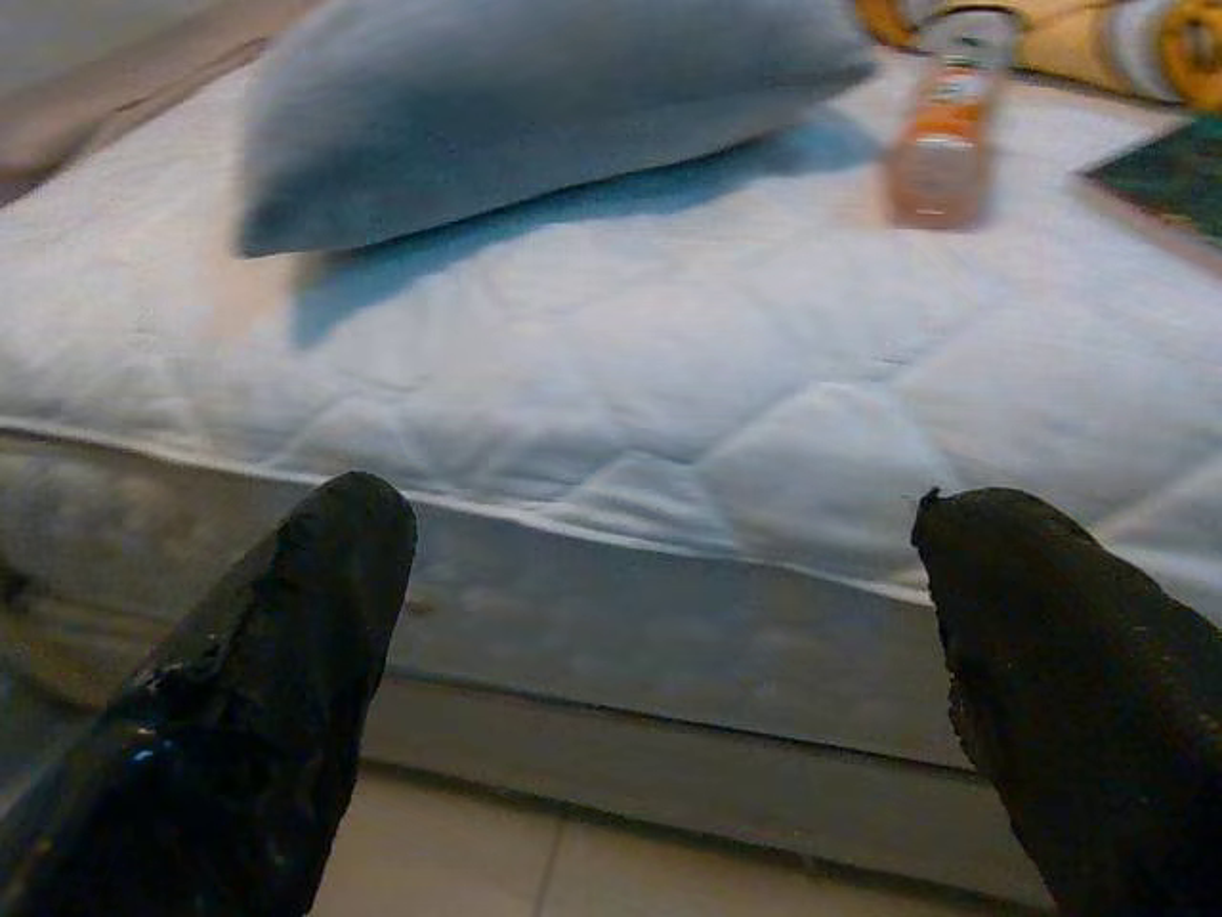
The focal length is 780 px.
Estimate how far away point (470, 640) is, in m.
0.569
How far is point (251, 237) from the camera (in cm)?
44.4
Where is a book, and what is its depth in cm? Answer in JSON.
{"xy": [1165, 182], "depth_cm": 41.1}
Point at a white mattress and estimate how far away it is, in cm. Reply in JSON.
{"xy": [701, 358], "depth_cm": 41.6}
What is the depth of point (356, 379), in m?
0.467
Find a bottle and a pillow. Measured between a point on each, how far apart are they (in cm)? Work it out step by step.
Bottle: at (940, 163), depth ~ 41.2 cm
Pillow: at (409, 115), depth ~ 43.9 cm
Offset across the image ~ 29.1 cm
Depth offset = 43.9 - 41.2 = 2.7 cm
Straight-line distance = sqrt(offset across the image**2 + depth offset**2) = sqrt(29.1**2 + 2.7**2) = 29.2 cm
